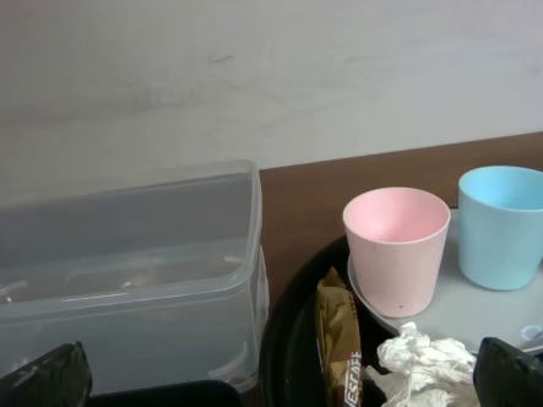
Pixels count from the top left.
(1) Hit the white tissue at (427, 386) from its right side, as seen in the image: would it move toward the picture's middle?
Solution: Yes
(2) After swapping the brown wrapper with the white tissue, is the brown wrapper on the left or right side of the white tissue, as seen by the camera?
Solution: Right
